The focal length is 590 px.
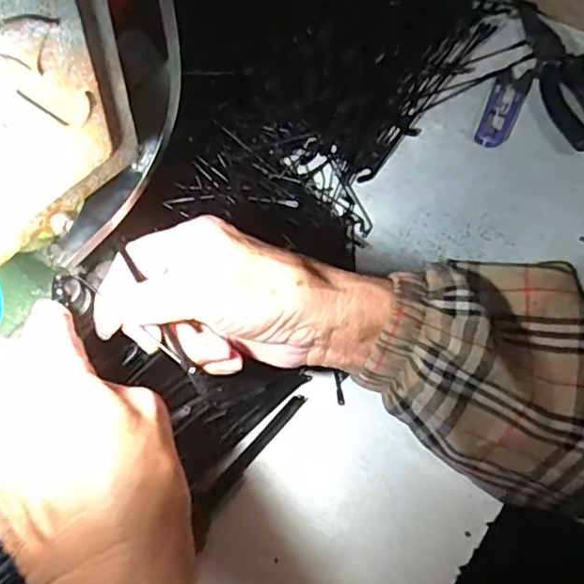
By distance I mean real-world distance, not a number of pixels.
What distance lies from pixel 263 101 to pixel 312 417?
23.1 cm

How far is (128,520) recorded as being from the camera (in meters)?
0.194

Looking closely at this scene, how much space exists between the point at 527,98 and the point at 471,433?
0.314m

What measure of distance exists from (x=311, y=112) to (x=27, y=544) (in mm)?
339

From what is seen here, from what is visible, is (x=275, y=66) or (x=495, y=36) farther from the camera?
(x=495, y=36)

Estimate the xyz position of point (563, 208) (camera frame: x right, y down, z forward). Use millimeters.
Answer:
(183, -59, 434)

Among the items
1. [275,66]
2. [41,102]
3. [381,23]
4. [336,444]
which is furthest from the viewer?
[381,23]

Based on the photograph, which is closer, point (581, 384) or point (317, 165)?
point (581, 384)

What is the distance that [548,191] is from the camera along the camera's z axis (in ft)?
1.455

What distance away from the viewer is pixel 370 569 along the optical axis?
0.990 feet

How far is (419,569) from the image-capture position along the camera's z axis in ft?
0.994

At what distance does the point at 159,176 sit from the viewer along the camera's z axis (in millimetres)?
395

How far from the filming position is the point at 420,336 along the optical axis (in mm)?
288

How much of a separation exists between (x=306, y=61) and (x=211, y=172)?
110 millimetres

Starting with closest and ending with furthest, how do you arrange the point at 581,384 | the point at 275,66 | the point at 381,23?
1. the point at 581,384
2. the point at 275,66
3. the point at 381,23

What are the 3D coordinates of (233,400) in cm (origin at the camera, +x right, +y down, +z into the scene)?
(-3.4, 6.0, 33.2)

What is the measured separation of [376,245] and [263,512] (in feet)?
0.614

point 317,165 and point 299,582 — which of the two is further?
point 317,165

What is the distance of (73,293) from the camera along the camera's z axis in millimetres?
304

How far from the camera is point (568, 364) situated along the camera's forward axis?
0.283m

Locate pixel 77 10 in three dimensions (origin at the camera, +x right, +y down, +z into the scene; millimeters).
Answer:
(-65, -86, 168)

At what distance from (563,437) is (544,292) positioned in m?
0.064

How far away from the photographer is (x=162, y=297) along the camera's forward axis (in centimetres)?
29.3
